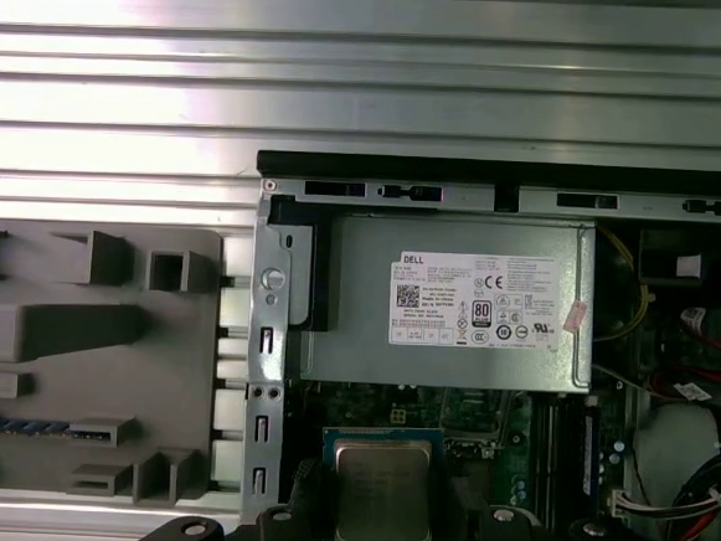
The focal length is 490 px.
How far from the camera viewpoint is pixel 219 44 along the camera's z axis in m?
0.400

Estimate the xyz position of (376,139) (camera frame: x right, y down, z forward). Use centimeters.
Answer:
(1.3, -10.4, 39.3)

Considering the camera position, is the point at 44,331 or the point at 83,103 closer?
the point at 44,331

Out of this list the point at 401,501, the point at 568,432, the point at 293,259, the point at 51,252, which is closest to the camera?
the point at 401,501

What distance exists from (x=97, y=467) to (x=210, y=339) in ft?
0.416

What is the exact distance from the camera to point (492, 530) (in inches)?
4.02

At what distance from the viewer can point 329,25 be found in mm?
400

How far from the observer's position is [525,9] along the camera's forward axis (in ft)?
1.312

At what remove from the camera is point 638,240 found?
230 mm

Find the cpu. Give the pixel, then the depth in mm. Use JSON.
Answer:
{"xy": [382, 484], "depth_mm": 146}

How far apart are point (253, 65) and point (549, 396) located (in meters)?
0.344

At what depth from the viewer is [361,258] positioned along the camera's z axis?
0.740ft

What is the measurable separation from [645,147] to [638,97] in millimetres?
41

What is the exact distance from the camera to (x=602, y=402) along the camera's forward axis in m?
0.359

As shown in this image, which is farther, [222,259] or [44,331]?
[222,259]

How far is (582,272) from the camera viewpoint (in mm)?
225

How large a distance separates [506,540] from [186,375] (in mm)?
323

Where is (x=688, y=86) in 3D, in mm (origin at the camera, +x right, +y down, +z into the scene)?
(262, -147, 395)
